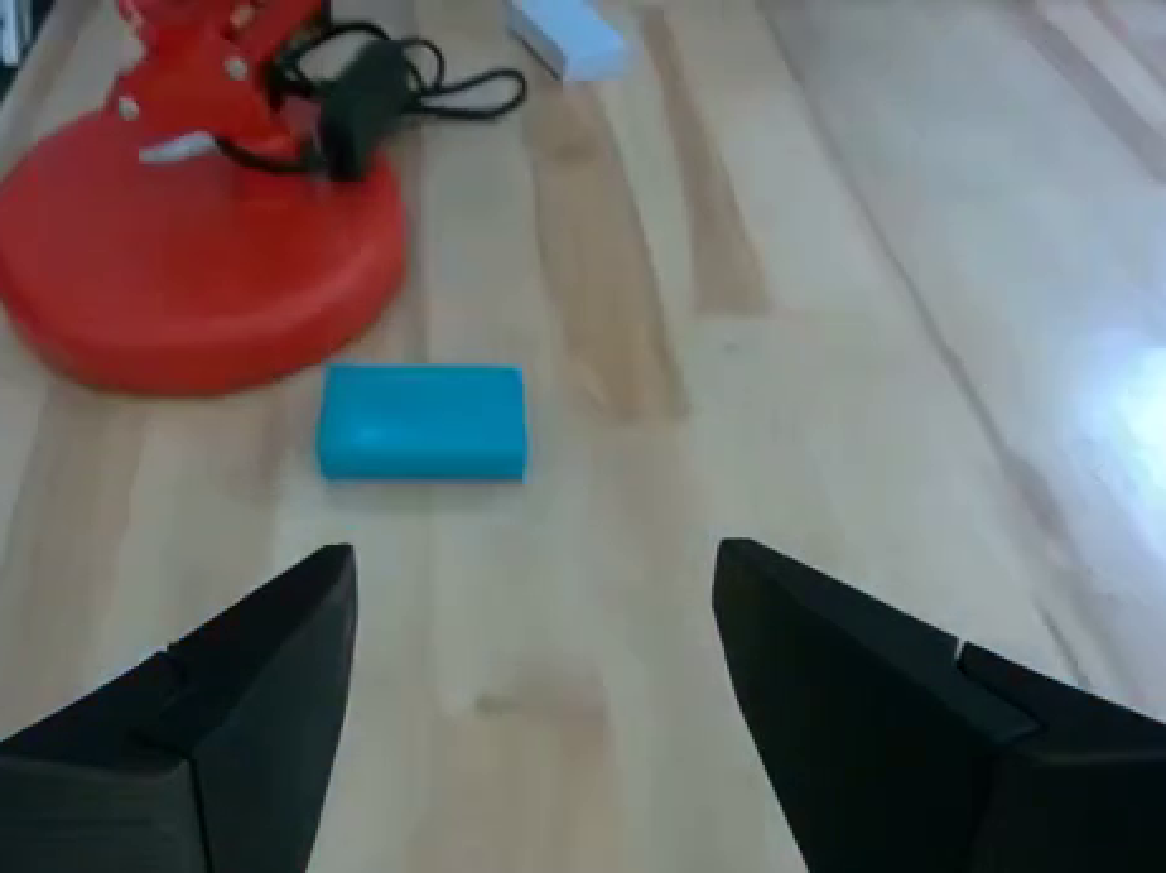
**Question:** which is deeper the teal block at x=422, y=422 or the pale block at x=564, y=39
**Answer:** pale block

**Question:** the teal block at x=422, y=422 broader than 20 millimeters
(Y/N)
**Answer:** Y

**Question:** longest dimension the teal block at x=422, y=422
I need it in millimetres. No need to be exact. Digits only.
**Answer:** 62

